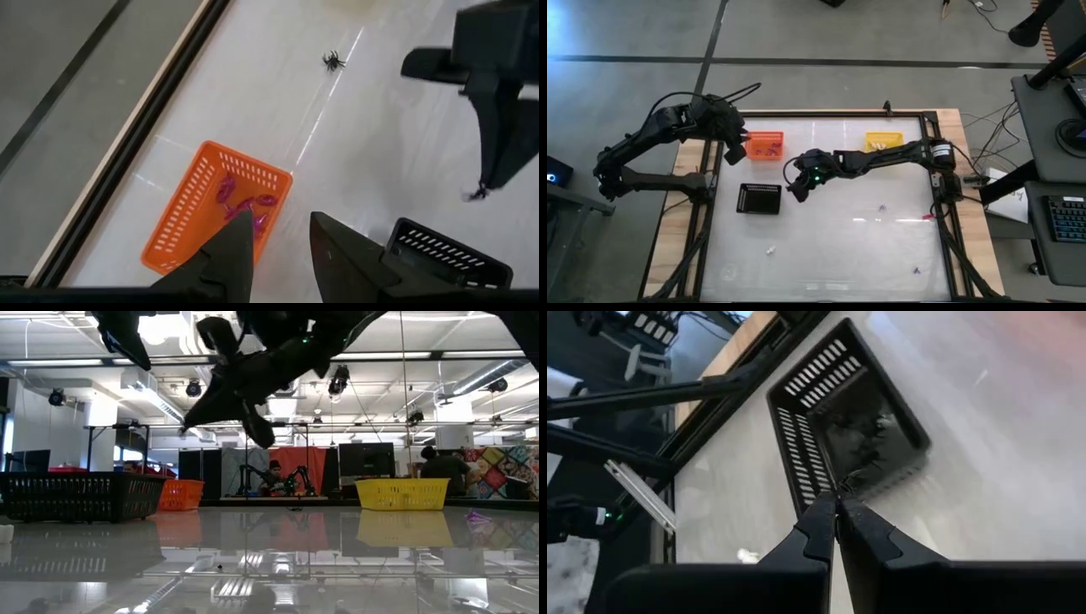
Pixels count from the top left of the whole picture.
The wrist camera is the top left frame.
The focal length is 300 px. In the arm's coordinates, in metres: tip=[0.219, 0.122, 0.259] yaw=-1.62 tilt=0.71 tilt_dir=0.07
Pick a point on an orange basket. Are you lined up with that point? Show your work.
Orange basket: pixel (197, 208)
Going straight down, the gripper lands at: (288, 267)
Offset right in the picture ~ -0.109 m
Offset up in the picture ~ 0.071 m
Picture right, in the arm's axes = (cos(yaw), sin(yaw)) = (cos(-1.62), sin(-1.62)) = (-0.049, -0.999)
Picture up, in the arm's axes = (-sin(yaw), cos(yaw)) = (0.999, -0.049)
Move = offset right * picture right + offset up * picture up = -0.109 * (-0.049, -0.999) + 0.071 * (0.999, -0.049) = (0.076, 0.105) m
New position = tip + move = (0.219, 0.122) + (0.076, 0.105) = (0.295, 0.227) m
Distance to move = sqrt(0.076**2 + 0.105**2) = 0.130 m
Lined up (within 0.02 m)? 0.130 >= 0.02, so no
